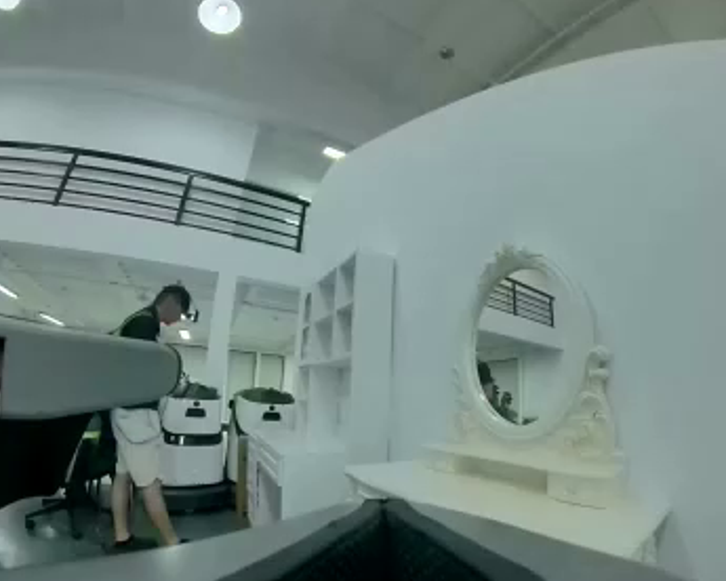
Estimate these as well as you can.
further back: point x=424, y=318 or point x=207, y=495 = point x=207, y=495
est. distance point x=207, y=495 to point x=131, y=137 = 469 centimetres
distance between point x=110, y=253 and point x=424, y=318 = 373 centimetres
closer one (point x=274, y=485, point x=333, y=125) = point x=274, y=485
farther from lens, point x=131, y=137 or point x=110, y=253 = point x=131, y=137
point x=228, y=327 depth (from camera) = 358 centimetres
